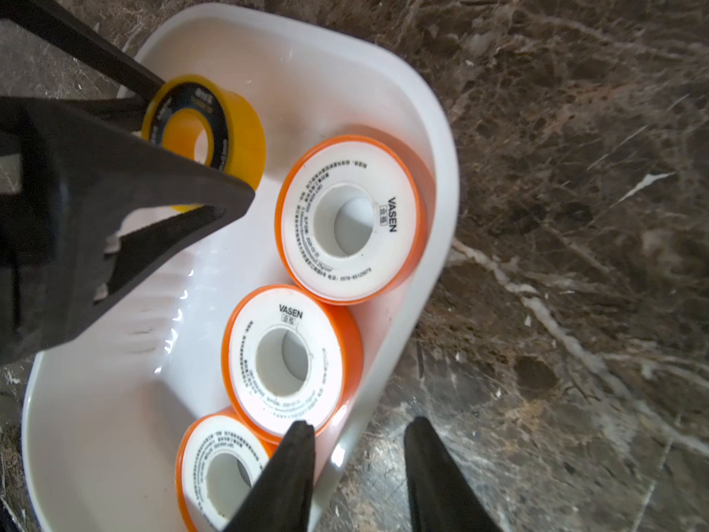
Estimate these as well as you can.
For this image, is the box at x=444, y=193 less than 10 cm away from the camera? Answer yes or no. yes
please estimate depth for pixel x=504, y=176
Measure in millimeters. Seen from the camera, pixel x=504, y=176 lies at a depth of 135 mm.
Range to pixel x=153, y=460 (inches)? The z-distance from the camera to pixel x=153, y=460 is 7.6 in.
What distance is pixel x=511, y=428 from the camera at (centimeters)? Pixel x=511, y=428 sits 13.1 cm from the camera.
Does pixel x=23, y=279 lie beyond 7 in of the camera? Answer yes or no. no
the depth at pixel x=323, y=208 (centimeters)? In this image, the depth of pixel x=323, y=208 is roughly 14.3 cm.
